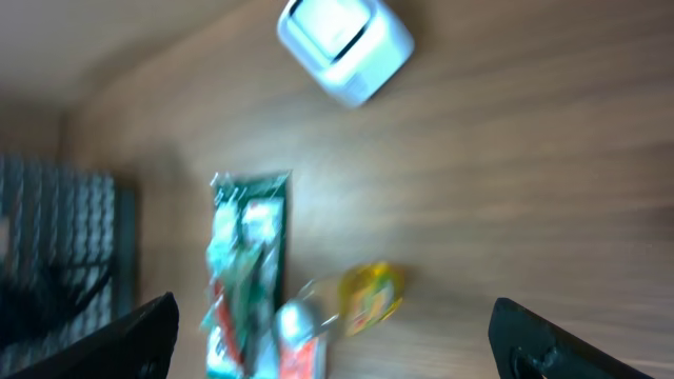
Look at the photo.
Input: Distance of the surface at (132, 194) relative to the surface at (594, 167) (inches)? Answer in JSON.
Output: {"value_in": 28.7}
Input: Which is farther from the spot the photo was taken from, the surface at (175, 250) or the surface at (576, 38)? Answer in JSON.
Output: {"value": "surface at (175, 250)"}
Input: Which is nearer to the camera, would you say: the surface at (531, 317) or the surface at (594, 167)? Answer in JSON.
Output: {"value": "surface at (531, 317)"}
Input: Which is closest to the camera between the surface at (224, 173) and the surface at (289, 293)? Answer in JSON.
Output: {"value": "surface at (289, 293)"}
Input: how far away is the surface at (132, 194) from the camera in this shot
(Unit: inches) Answer in JSON.
Output: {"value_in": 26.4}
Input: In three-dimensional space, how far apart are the surface at (531, 317) and the surface at (175, 250) (inches)? Answer in JSON.
Output: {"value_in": 23.9}
Input: Not the pixel distance, the real one: how far is the surface at (224, 173) from the surface at (576, 38) (inches)? Answer in JSON.
Output: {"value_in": 18.6}
